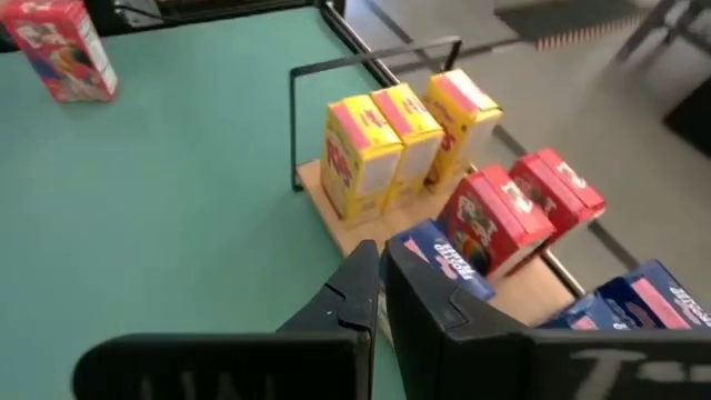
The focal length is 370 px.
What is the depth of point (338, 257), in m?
0.423
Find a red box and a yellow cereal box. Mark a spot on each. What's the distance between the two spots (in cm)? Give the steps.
Red box: pixel (48, 23), depth ≈ 41.8 cm
Yellow cereal box: pixel (416, 127), depth ≈ 32.0 cm
Difference across the image ≈ 43.2 cm
Depth difference = 41.8 - 32.0 = 9.8 cm
Total distance = √(difference across the image² + depth difference²) = √(43.2² + 9.8²) = 44.3 cm
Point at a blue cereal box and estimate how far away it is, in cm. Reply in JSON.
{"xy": [646, 295], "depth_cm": 25.6}
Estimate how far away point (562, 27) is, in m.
2.557
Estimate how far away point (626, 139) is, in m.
1.948
